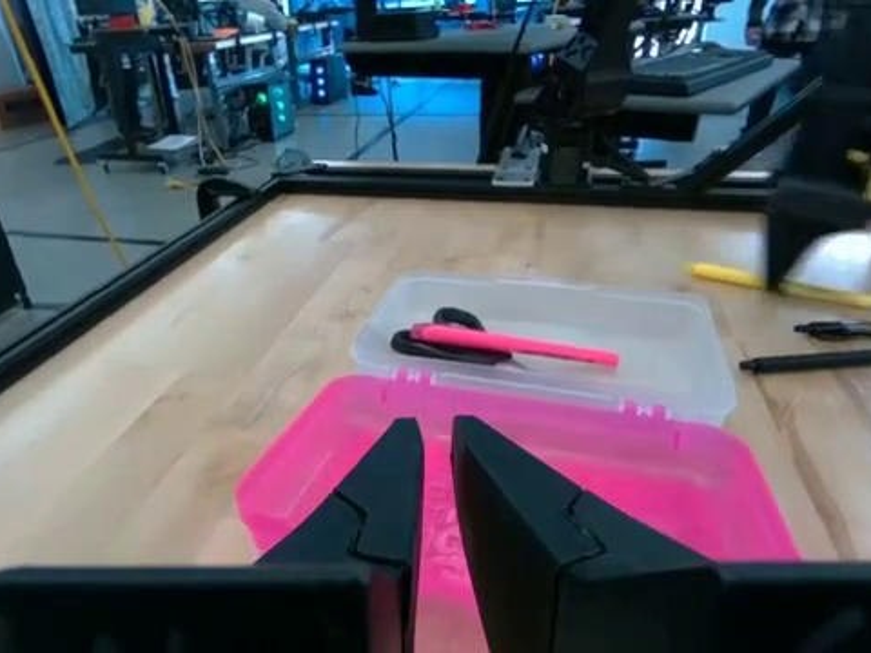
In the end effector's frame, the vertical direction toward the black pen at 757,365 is down.
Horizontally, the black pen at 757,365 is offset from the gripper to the right.
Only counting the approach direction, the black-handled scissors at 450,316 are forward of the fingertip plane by 0.31 metres.
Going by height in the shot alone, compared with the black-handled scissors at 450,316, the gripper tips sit lower.
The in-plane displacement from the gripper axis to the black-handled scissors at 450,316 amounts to 0.04 metres to the right and 0.08 metres down.
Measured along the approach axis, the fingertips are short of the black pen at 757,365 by 0.25 metres.
